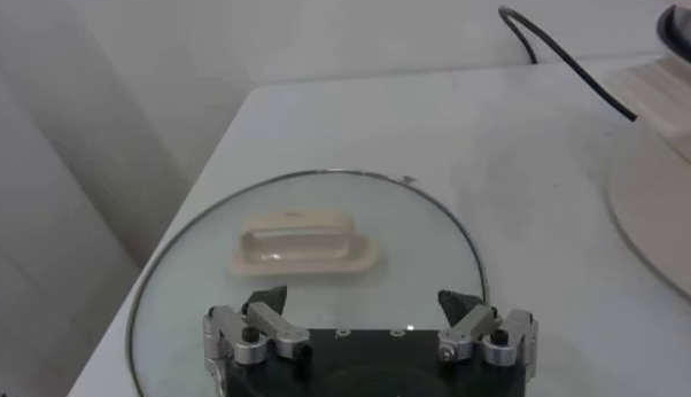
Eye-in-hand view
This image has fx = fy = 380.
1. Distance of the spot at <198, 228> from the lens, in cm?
The spot at <198, 228> sits about 37 centimetres away.
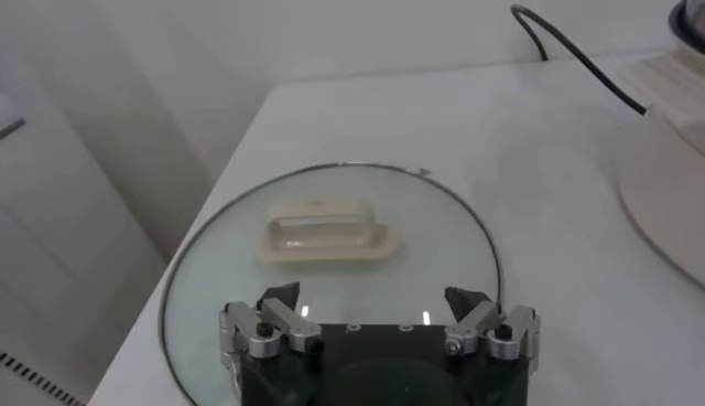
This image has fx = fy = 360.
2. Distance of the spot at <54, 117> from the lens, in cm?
The spot at <54, 117> sits about 51 centimetres away.
